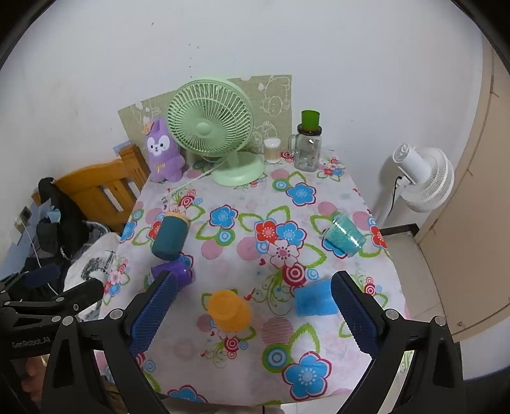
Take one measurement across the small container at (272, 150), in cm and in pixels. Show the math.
Physical size ≈ 9.0 cm
Opposite edges: (271, 137), (272, 164)
Size in pixels = sqrt((272 - 271)^2 + (164 - 137)^2) = 27 px
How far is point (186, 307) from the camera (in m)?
0.356
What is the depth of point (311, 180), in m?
0.570
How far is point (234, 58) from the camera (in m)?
0.437
